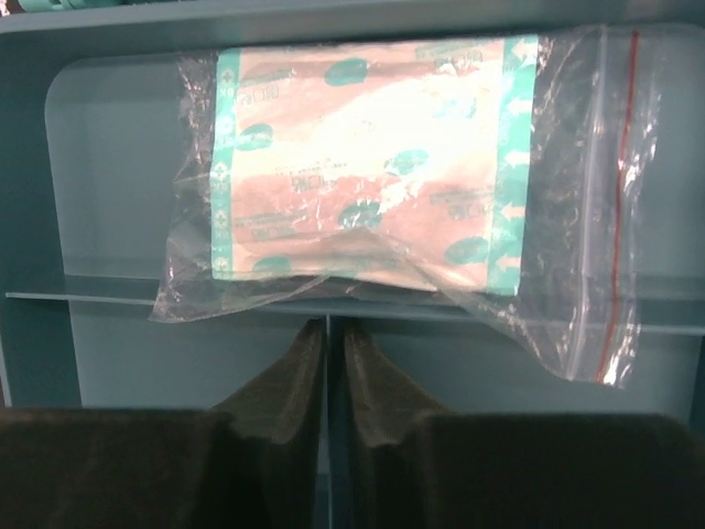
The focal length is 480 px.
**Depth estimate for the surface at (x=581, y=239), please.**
12.1 centimetres

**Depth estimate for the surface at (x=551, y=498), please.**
3.0 centimetres

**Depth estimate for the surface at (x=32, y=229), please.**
15.4 centimetres

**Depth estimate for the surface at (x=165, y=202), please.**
15.3 centimetres

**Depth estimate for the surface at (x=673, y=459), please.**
3.2 centimetres

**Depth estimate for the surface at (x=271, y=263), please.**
13.0 centimetres

